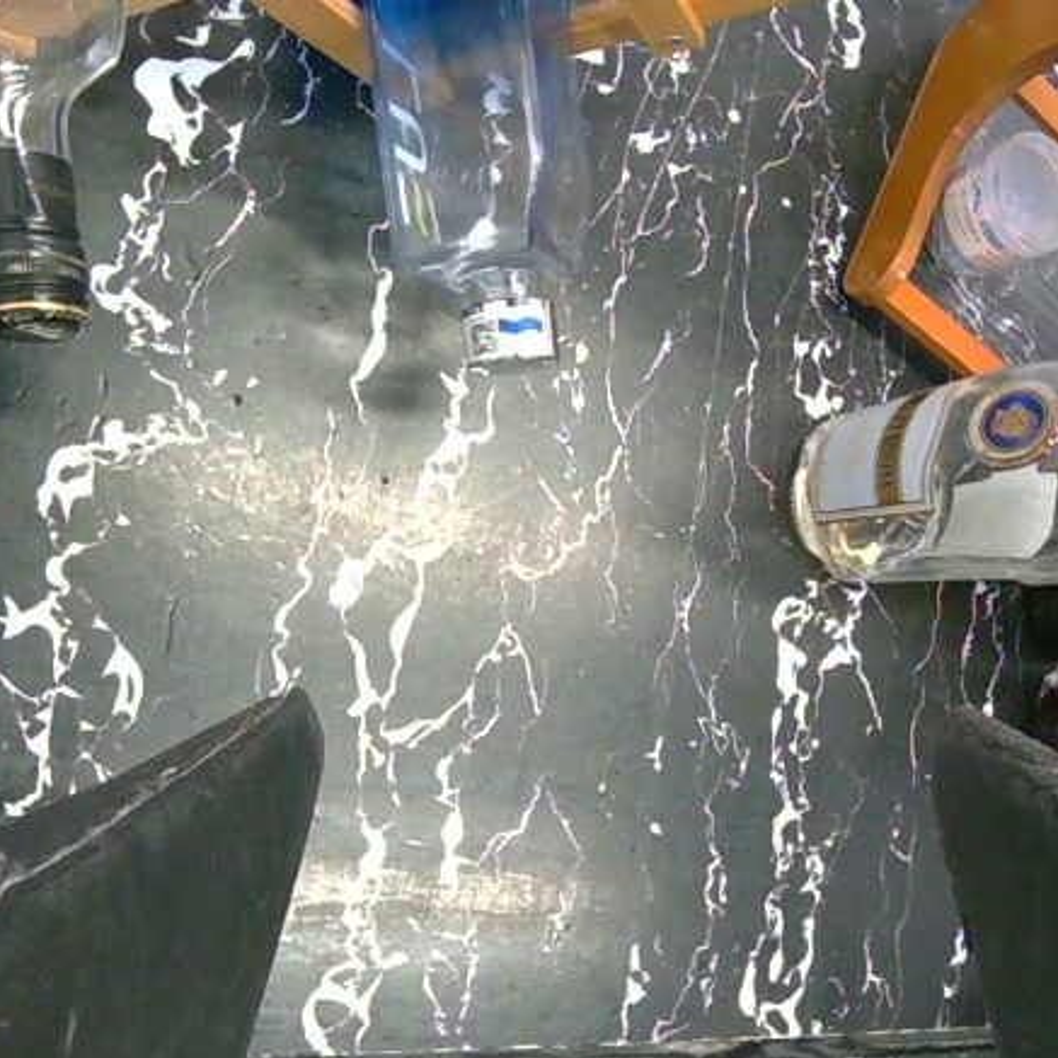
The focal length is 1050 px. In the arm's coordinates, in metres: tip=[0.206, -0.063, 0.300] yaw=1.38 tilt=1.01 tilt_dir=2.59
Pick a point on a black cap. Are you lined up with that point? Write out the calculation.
Black cap: at (30, 277)
Going straight down, the gripper lands at: (252, 662)
Offset right in the picture ≈ -0.077 m
Offset up in the picture ≈ 0.107 m
Picture right, in the arm's axes = (cos(yaw), sin(yaw)) = (cos(1.38), sin(1.38)) = (0.190, 0.982)
Picture up, in the arm's axes = (-sin(yaw), cos(yaw)) = (-0.982, 0.190)
Move = offset right × picture right + offset up × picture up = -0.077 × (0.190, 0.982) + 0.107 × (-0.982, 0.190) = (-0.120, -0.055) m
Target = tip + move = (0.206, -0.063) + (-0.120, -0.055) = (0.086, -0.118) m
Length of the move = √((-0.120)² + (-0.055)²) = 0.132 m
Lined up (within 0.02 m)? 0.132 ≥ 0.02, so no
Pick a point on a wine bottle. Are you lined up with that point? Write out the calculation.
Wine bottle: at (998, 478)
Going straight down, the gripper lands at: (252, 662)
Offset right in the picture ≈ 0.253 m
Offset up in the picture ≈ 0.072 m
Picture right, in the arm's axes = (cos(yaw), sin(yaw)) = (cos(1.38), sin(1.38)) = (0.190, 0.982)
Picture up, in the arm's axes = (-sin(yaw), cos(yaw)) = (-0.982, 0.190)
Move = offset right × picture right + offset up × picture up = 0.253 × (0.190, 0.982) + 0.072 × (-0.982, 0.190) = (-0.023, 0.262) m
Target = tip + move = (0.206, -0.063) + (-0.023, 0.262) = (0.183, 0.199) m
Length of the move = √((-0.023)² + 0.262²) = 0.263 m
Lined up (within 0.02 m)? 0.263 ≥ 0.02, so no
